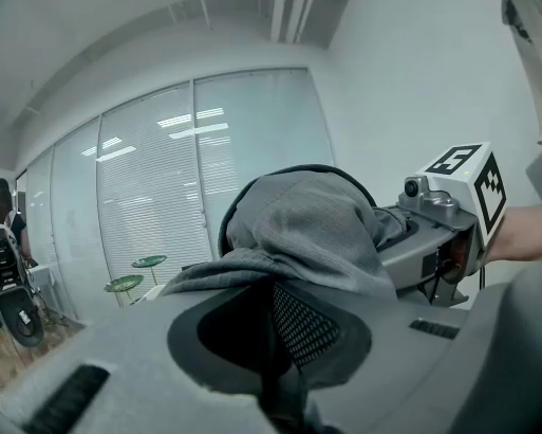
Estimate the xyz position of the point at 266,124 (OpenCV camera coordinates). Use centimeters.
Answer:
(-2.9, -73.3, 113.4)

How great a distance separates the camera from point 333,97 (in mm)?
1151

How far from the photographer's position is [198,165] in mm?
1107

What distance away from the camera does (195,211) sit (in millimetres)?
1133

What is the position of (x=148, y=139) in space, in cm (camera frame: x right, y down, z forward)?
(-105.2, -64.5, 104.7)

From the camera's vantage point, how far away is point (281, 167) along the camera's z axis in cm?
117.0

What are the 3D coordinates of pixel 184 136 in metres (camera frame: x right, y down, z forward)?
(-0.700, -0.643, 1.078)

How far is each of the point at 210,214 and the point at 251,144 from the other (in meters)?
0.62

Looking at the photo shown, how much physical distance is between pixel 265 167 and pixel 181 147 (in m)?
0.70

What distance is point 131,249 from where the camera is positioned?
110.3cm

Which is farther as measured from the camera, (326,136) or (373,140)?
(326,136)

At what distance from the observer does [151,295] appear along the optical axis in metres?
0.43

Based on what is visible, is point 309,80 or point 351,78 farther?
point 309,80

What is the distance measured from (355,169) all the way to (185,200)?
1.39 metres

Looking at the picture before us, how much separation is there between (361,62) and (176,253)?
212.1 centimetres

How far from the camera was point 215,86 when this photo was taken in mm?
1065

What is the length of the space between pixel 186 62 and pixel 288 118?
46.08 inches

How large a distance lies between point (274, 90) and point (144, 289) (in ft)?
6.87

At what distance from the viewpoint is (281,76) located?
1.11 metres

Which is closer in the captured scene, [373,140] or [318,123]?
[373,140]

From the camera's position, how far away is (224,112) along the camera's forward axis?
43.11 inches
